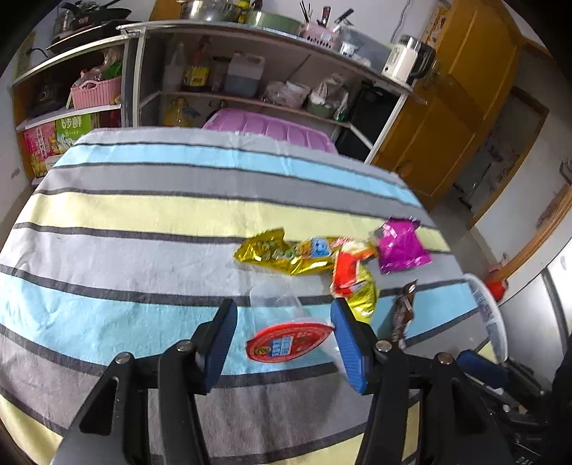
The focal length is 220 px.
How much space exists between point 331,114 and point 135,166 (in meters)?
1.042

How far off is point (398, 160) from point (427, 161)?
0.234 metres

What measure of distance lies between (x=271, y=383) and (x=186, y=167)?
21.4cm

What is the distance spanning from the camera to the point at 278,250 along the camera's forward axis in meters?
0.153

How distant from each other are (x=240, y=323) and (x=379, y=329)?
109mm

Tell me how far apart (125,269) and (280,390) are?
12.9 centimetres

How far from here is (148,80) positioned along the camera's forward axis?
1.811 ft

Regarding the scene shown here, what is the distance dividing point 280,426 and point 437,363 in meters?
0.091

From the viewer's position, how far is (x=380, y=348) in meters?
0.073

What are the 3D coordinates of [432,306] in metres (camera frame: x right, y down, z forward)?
(0.161, 0.065, 0.191)

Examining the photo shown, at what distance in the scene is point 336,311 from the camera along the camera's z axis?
0.108 meters

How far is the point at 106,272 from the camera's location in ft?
0.382

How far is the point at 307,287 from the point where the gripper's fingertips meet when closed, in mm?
38

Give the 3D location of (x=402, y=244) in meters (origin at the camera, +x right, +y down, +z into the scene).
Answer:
(0.121, -0.001, 0.200)

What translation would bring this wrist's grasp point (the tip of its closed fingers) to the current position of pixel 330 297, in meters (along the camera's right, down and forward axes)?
(0.037, 0.005, 0.033)

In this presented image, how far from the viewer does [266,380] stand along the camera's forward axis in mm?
112

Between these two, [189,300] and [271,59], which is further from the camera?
[271,59]

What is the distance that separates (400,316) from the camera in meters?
0.152

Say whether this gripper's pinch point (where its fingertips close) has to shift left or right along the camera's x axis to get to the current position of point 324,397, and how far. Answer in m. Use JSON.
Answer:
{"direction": "right", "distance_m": 0.027}

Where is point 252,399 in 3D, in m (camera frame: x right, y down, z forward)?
(-0.017, 0.087, 0.102)

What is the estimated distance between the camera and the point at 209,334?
0.084 meters

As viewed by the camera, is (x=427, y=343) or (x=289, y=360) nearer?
(x=289, y=360)

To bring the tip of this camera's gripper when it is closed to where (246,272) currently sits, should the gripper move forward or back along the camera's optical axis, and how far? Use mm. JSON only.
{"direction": "forward", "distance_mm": 25}

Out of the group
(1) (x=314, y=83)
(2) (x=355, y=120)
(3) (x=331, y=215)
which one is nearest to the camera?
(3) (x=331, y=215)

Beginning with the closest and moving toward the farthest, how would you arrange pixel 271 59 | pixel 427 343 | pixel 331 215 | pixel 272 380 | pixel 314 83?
pixel 272 380, pixel 427 343, pixel 331 215, pixel 271 59, pixel 314 83

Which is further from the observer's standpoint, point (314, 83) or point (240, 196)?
point (314, 83)

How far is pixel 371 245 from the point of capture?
185 mm
